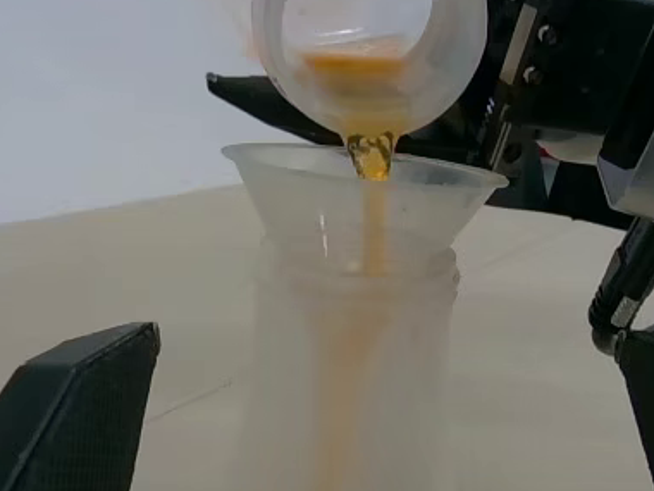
- Compute the depth of the spot at pixel column 86, row 347 in camera coordinates.
- Roughly 84 mm from the viewpoint.
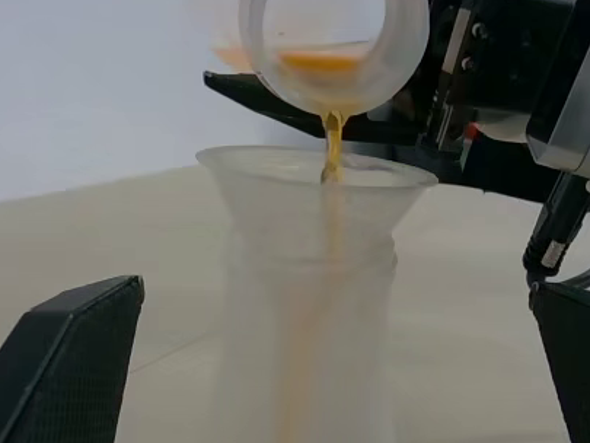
- Compute the depth of the spot at pixel column 325, row 69 in camera coordinates.
- Roughly 173 mm from the viewpoint.
